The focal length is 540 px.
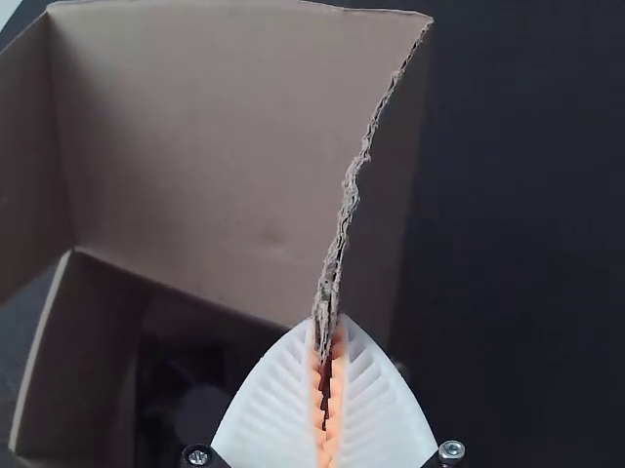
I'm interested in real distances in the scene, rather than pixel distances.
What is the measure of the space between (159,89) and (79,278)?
115 mm

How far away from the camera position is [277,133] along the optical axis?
18.7cm

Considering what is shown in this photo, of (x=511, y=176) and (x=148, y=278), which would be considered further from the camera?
(x=511, y=176)

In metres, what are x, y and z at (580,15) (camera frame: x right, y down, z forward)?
(0.198, -0.176, 0.325)

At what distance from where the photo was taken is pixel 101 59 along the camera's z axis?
0.194 m

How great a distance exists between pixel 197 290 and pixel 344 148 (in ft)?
0.303

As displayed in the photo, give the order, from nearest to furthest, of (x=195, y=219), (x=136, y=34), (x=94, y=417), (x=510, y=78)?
(x=136, y=34)
(x=195, y=219)
(x=94, y=417)
(x=510, y=78)

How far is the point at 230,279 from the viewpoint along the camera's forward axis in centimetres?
21.9

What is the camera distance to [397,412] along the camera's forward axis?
109 mm

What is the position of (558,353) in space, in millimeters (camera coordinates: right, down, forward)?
(131, 60, 265)

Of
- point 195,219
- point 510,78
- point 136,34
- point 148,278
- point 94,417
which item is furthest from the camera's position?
point 510,78

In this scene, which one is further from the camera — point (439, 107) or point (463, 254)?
point (439, 107)

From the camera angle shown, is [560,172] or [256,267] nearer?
[256,267]

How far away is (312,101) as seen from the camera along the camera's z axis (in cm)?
17.9

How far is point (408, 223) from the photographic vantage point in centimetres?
30.7

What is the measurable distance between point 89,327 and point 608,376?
0.291 meters

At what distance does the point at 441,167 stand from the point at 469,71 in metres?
0.076

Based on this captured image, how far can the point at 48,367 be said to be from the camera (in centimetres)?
23.9

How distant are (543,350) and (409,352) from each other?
0.076 metres

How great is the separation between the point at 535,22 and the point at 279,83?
0.252m

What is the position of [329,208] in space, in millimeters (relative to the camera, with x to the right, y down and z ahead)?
(3, -13, 191)

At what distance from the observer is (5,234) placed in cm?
19.8

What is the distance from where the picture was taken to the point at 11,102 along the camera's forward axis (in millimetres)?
183
